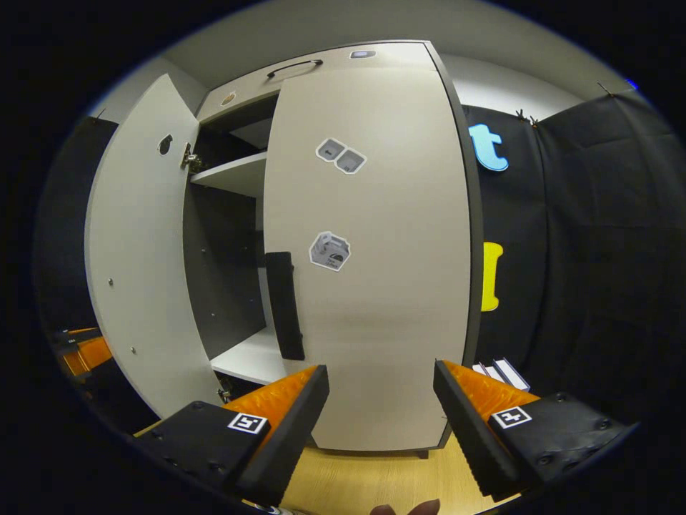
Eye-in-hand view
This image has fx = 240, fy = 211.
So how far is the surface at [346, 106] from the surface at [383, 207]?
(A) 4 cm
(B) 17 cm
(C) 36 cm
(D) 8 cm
B
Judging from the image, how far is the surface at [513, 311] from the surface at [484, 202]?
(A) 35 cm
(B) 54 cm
B
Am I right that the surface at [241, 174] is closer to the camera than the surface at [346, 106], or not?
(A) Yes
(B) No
B
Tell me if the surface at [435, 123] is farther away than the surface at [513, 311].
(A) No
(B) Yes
A
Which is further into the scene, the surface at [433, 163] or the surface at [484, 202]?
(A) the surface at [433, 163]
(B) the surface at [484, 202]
B
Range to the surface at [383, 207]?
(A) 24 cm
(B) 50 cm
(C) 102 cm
A
